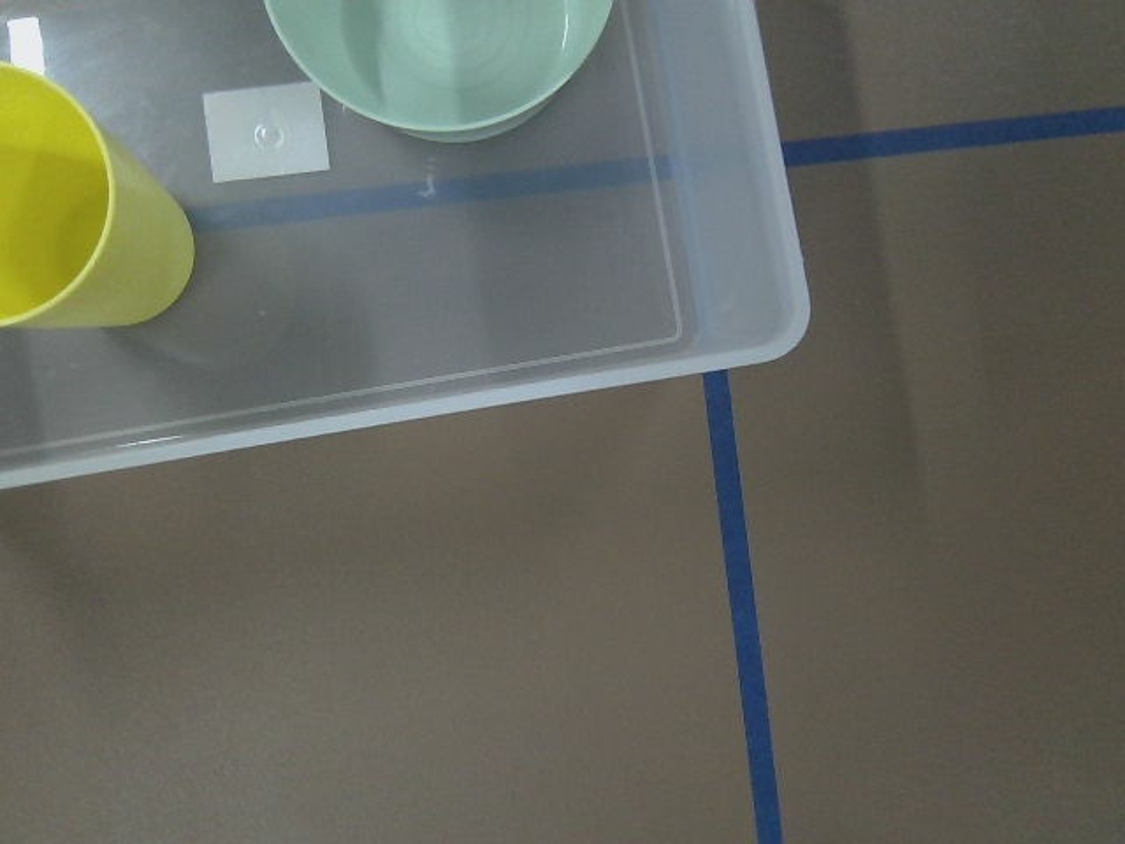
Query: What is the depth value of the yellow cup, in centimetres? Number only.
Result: 24.7
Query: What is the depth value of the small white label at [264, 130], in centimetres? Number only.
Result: 31.2
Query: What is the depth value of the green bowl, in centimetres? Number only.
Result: 31.2
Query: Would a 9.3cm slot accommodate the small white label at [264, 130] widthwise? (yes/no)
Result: Yes.
